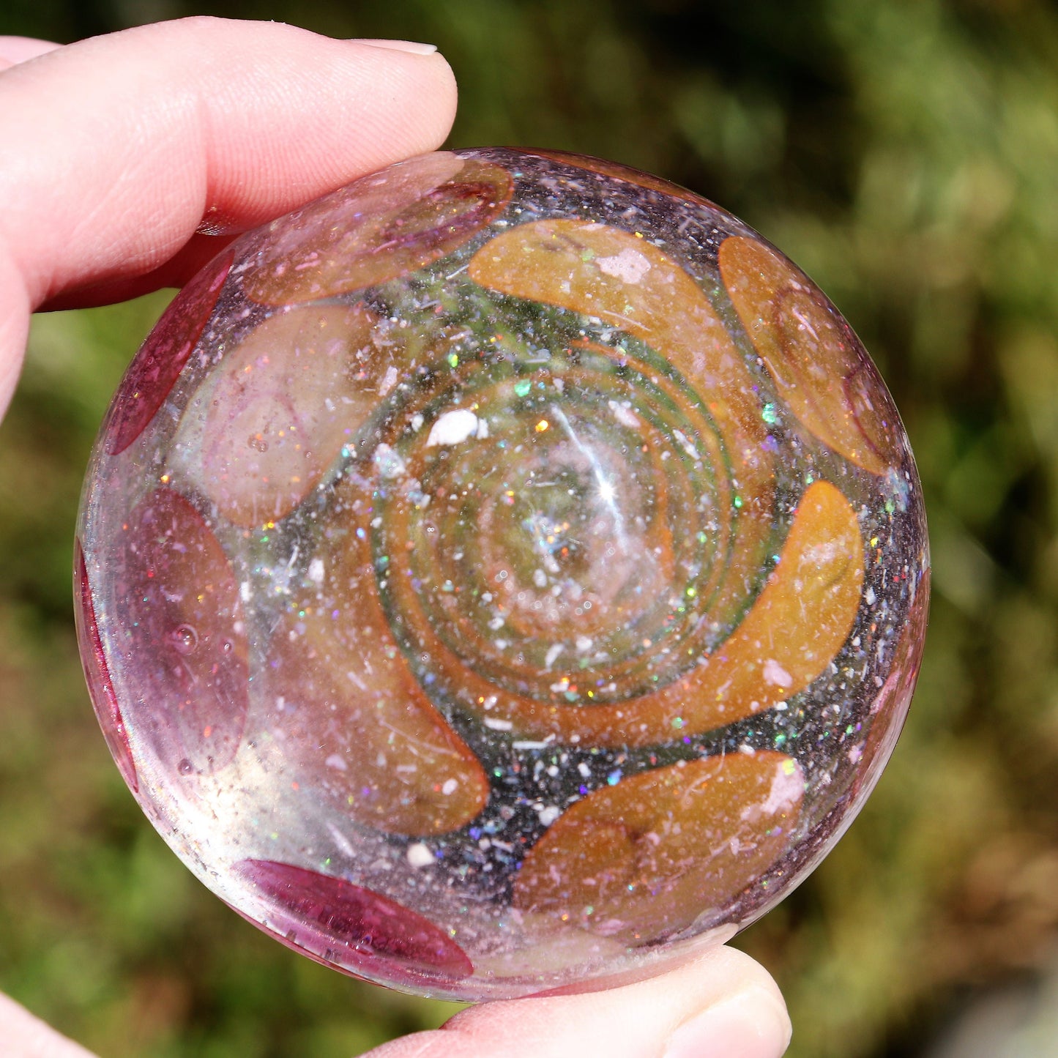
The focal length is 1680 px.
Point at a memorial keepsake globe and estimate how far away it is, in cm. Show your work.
Pixel: (501, 575)
Opposite edges: (95, 701), (908, 447)
Span in pixels = √((908 - 95)² + (701 - 447)²) = 852 px
Real span ≈ 7.0 cm
Distance from the camera = focal length × real span / span in pixels = 1680 × 7.0 / 852 = 13.8 cm
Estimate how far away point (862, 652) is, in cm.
14.2
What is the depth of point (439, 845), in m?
0.137
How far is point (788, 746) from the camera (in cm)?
13.9
